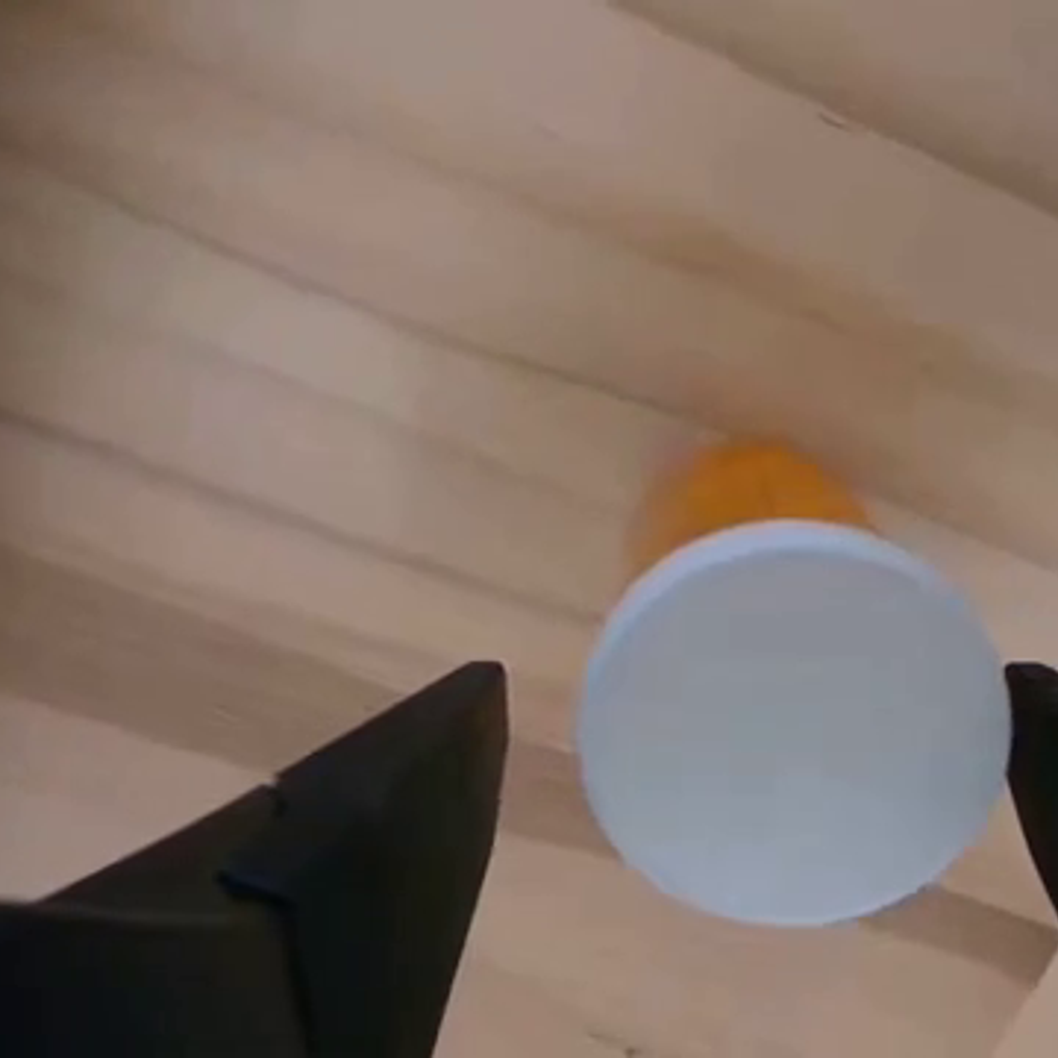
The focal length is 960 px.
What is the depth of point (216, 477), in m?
0.160
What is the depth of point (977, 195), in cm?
14.9
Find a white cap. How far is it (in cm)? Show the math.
Position in the image: (794, 695)
Edges: (586, 693), (1007, 754)
Apparent size = √((1007 − 586)² + (754 − 693)²) = 425 px
Actual size ≈ 4.5 cm
Distance = focal length × actual size ÷ apparent size = 960 × 4.5 ÷ 425 = 10.2 cm
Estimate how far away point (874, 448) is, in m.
0.159
